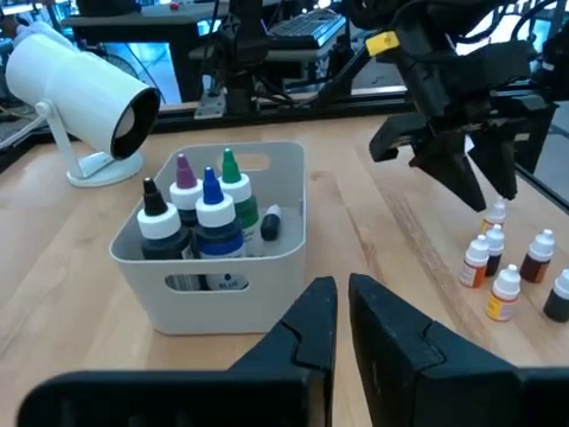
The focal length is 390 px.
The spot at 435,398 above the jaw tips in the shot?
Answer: no
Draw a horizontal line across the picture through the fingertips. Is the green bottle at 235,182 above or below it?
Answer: above
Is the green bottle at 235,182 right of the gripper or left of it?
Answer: left
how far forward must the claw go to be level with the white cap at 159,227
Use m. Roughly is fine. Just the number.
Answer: 0.15
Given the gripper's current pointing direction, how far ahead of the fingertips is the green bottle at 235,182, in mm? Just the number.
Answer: 202
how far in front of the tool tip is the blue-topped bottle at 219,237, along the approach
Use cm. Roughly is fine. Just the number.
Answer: 16
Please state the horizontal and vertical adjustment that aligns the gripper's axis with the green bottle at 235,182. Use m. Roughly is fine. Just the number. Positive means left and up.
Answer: [+0.07, -0.02]
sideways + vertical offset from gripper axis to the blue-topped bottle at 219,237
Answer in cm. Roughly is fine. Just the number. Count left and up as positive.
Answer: [+7, -5]
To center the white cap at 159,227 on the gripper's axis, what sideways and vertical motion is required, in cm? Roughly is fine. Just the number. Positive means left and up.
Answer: [+11, -4]
